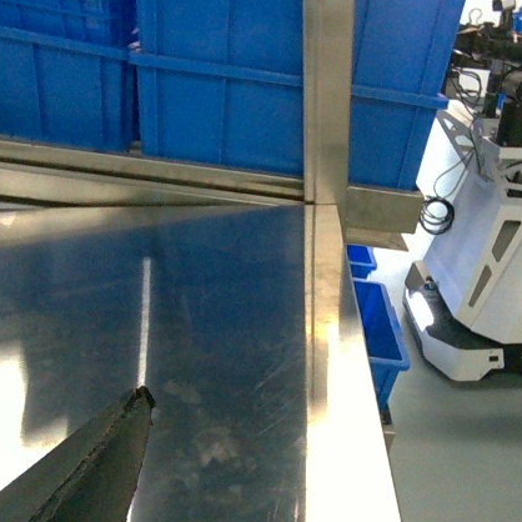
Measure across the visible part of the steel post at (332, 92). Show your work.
True size ≈ 6.2 cm
Endpoints: (305, 92), (351, 92)
Size in pixels = 351 − 305 = 46 px
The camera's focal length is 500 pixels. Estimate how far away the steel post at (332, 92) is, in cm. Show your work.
Distance from the camera = focal length × true size / size in pixels = 500 × 6.2 / 46 = 67.4 cm
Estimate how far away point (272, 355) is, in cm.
44.8
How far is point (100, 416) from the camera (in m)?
0.089
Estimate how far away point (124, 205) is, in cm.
76.8
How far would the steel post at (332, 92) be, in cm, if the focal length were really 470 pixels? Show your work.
Distance from the camera = focal length × true size / size in pixels = 470 × 6.2 / 46 = 63.3 cm
